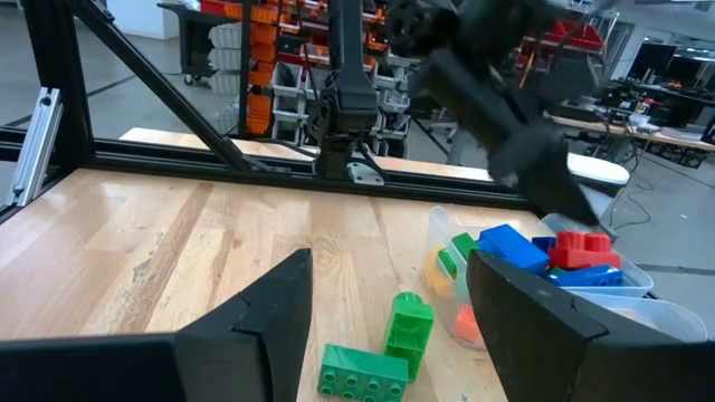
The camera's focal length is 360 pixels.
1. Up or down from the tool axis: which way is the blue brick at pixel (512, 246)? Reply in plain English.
To aim directly at the blue brick at pixel (512, 246), the end effector must shift, in its own frame, down.
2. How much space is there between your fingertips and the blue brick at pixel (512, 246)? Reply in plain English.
Distance from the claw tips to the blue brick at pixel (512, 246) is estimated at 260 millimetres.
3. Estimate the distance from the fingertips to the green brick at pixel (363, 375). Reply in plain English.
The Euclidean distance from the gripper fingertips to the green brick at pixel (363, 375) is 186 millimetres.
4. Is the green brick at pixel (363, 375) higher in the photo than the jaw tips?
No.
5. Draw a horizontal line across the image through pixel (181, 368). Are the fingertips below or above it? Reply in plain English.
In the image, the fingertips are above pixel (181, 368).
